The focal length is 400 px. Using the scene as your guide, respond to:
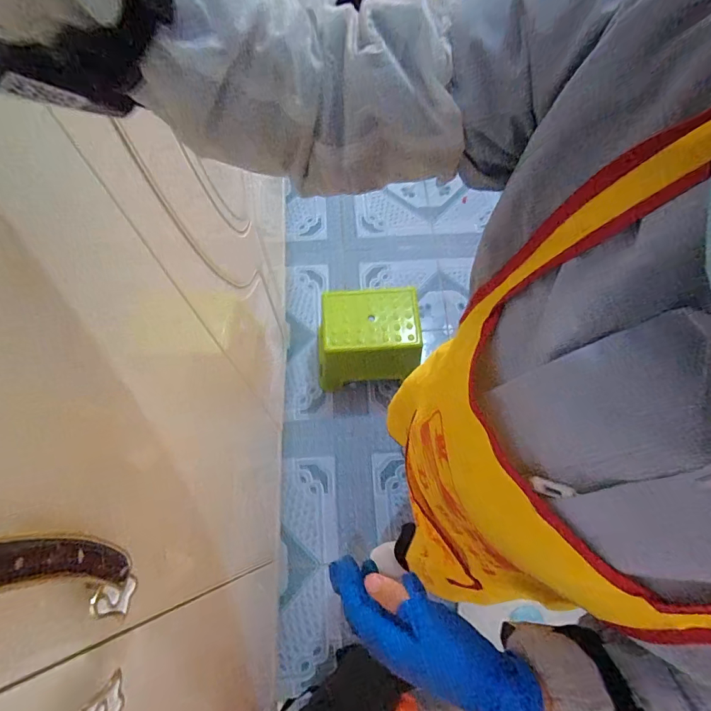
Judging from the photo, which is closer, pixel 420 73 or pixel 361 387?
pixel 420 73

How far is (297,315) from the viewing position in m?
1.714

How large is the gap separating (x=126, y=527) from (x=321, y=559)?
63.0cm

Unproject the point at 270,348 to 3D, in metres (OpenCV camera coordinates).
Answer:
(-0.334, -0.026, 1.575)

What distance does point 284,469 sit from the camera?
145.3 cm

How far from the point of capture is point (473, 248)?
1.890m

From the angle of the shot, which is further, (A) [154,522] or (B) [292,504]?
(B) [292,504]

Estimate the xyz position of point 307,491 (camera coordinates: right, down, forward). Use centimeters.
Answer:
(-17.2, 48.6, 143.4)

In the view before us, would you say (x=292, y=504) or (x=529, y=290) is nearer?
(x=529, y=290)

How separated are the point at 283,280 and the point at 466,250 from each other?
85.3 cm

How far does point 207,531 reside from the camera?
1.341 metres

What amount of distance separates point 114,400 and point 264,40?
126.5 centimetres

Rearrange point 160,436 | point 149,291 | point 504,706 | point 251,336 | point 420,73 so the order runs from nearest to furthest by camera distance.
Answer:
point 420,73 < point 504,706 < point 149,291 < point 160,436 < point 251,336

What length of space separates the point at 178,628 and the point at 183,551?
0.217 meters

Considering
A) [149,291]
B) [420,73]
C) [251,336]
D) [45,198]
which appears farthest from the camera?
[251,336]

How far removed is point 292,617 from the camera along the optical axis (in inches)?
50.69

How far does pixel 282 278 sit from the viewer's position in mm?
1743

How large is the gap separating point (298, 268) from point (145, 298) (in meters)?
0.734

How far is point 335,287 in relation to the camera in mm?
1816

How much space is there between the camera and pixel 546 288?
9.24 inches

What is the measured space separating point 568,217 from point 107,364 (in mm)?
1301

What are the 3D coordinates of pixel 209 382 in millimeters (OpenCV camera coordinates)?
(-501, 94, 1382)

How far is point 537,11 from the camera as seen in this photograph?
202 millimetres
